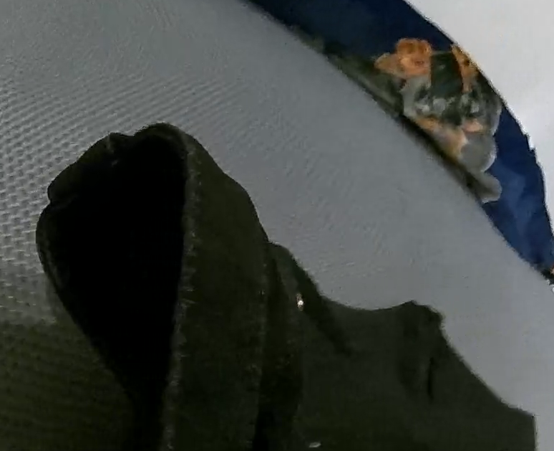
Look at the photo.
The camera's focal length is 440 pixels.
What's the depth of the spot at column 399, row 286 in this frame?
About 35.3 cm.
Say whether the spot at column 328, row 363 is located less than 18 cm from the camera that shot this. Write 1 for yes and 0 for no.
0
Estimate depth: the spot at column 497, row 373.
About 43.0 cm.
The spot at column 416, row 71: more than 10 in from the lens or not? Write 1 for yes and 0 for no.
1
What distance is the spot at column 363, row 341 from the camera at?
About 26.5 cm.
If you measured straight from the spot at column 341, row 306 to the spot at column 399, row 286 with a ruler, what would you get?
About 10.0 cm.
